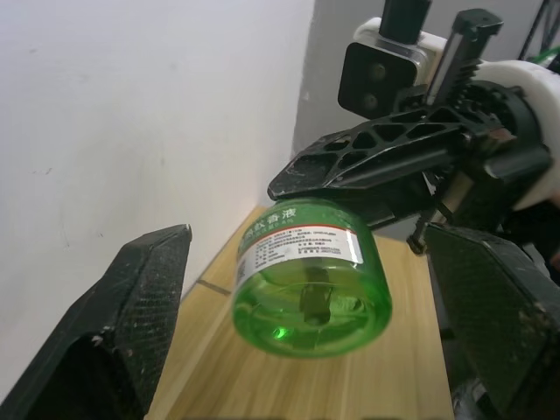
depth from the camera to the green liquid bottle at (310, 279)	97 millimeters
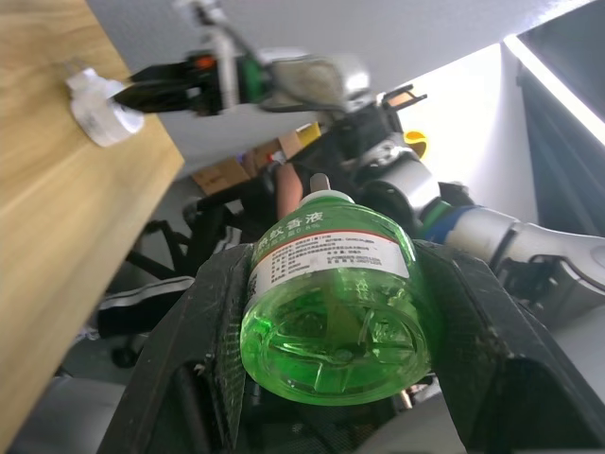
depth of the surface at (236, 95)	361 millimeters
